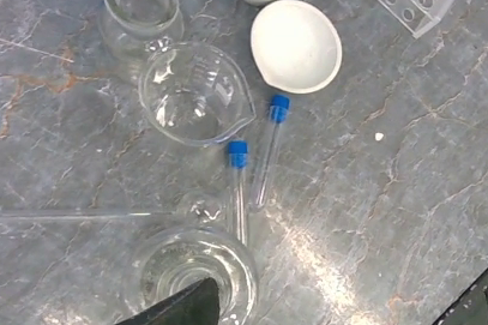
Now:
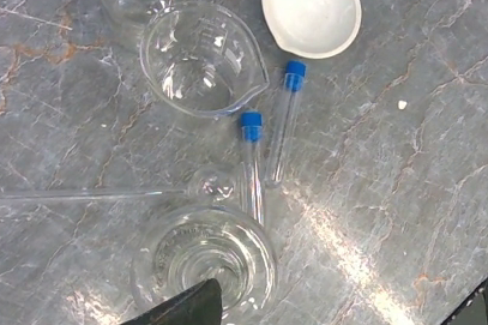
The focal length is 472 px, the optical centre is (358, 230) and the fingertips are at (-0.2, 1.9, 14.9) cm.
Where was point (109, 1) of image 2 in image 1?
[110, 38]
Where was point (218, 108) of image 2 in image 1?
[208, 137]
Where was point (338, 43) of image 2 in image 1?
[320, 80]
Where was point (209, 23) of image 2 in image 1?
[202, 61]
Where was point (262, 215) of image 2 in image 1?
[245, 236]
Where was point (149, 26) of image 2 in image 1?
[147, 63]
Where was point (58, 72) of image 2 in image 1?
[58, 100]
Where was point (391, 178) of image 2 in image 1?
[368, 204]
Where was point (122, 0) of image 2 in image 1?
[122, 37]
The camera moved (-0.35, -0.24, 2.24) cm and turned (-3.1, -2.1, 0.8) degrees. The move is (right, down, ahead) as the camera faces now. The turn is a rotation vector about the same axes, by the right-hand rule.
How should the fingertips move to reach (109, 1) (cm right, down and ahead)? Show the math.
Same point in image 1: (110, 38)
Lens distortion: small
Without the rotation = (110, 38) rotated by (3.1, 2.1, -0.8) degrees = (123, 15)
Parallax in x = 123 - 109 = 14 px
Pixels from centre = 123 - 358 = -235 px
Depth = (focal length · move right - pixels from centre · move ahead) / parallax = (472 · (-0.35) - (-235) · 2.24) / 14 = (-165.2 - (-526.4)) / 14 = 361.2 / 14 = 25.8 cm
Right of the camera ≈ -13.8 cm
Down from the camera ≈ -12.7 cm
From the fingertips = (right, down, depth) - fingertips = (-13.8, -12.7, 25.8) - (-0.2, 1.9, 14.9) = (-13.6, -14.6, 10.9) cm
Would closing now pinch that exact spot? no
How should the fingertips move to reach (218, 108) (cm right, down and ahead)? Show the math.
Same point in image 1: (208, 137)
Lens distortion: small
Without the rotation = (208, 137) rotated by (3.1, 2.1, -0.8) degrees = (224, 113)
Parallax in x = 224 - 218 = 6 px, too small to triangulate
Estimated depth ≈ 30.1 cm
Right of the camera = (x - centre x) · depth / focal length = (218 - 358) · 30.1 / 472 = -8.9 cm
Down from the camera = (y - centre y) · depth / focal length = (108 - 230) · 30.1 / 472 = -7.8 cm
From the fingertips = (right, down, depth) - fingertips = (-8.9, -7.8, 30.1) - (-0.2, 1.9, 14.9) = (-8.7, -9.7, 15.2) cm
Would closing now pinch that exact spot? no
